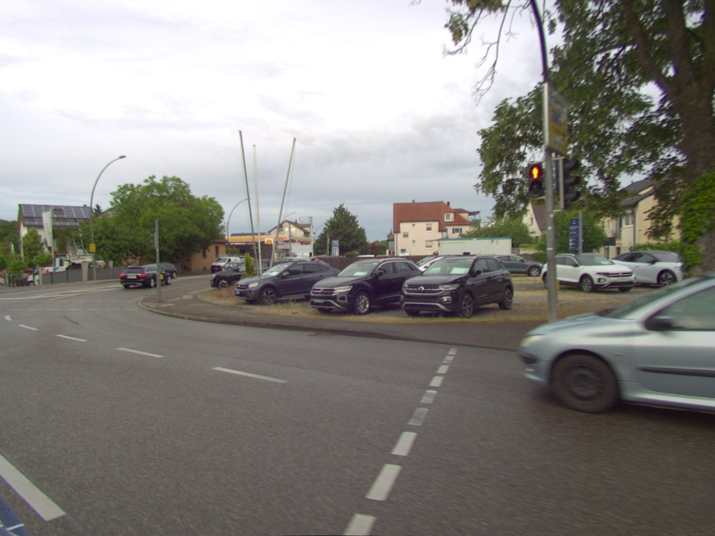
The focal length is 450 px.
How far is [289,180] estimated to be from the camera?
20.4 metres

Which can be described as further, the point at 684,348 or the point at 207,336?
the point at 207,336

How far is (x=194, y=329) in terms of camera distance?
11338mm

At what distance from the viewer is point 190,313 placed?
14421 mm

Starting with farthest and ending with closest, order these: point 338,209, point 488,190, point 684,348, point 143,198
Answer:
point 338,209 → point 143,198 → point 488,190 → point 684,348

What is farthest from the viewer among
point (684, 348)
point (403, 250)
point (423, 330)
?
point (403, 250)

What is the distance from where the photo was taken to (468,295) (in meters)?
11.3

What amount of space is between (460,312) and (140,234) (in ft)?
132

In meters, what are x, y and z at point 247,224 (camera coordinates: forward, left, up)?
(19.50, 4.89, 1.89)

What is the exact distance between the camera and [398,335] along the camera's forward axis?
9118mm

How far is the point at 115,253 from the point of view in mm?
40663

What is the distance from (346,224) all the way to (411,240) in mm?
14841

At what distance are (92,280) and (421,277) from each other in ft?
111

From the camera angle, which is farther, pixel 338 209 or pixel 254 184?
pixel 338 209

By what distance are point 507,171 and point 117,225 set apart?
4646cm

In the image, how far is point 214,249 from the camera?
2312 inches

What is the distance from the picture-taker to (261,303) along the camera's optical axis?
15.7 meters

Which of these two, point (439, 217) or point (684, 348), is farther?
point (439, 217)

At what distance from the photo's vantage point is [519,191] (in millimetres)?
13360

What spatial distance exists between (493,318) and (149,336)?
8.01 m

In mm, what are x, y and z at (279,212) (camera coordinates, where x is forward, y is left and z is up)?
(20235, 3568, 2481)

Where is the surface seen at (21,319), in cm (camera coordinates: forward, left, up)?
(1384, 1086, -162)

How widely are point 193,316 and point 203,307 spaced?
2.52 m
